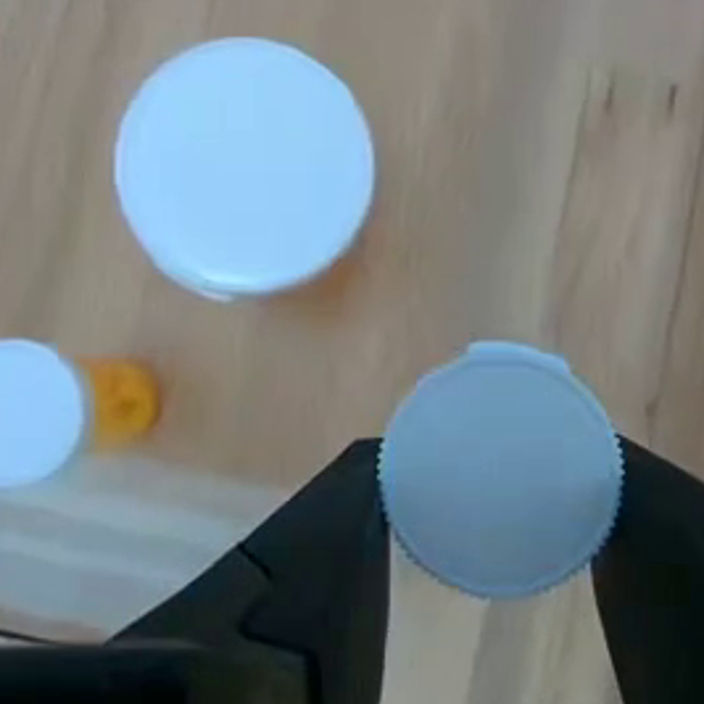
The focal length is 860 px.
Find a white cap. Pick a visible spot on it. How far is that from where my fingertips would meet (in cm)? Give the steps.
Where the fingertips would meet: at (483, 479), depth ~ 11.0 cm
White cap: at (246, 135), depth ~ 15.1 cm
Forward = object depth - fingertip depth = 15.1 - 11.0 = 4.1 cm
Right of the fingertips ~ -3.8 cm
Down from the fingertips ~ -5.3 cm
Total distance = sqrt(forward**2 + right**2 + down**2) = sqrt(4.1**2 + (-3.8)**2 + (-5.3)**2) = 7.7 cm
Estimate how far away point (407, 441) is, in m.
0.095
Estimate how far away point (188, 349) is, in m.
0.216
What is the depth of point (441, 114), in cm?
36.9
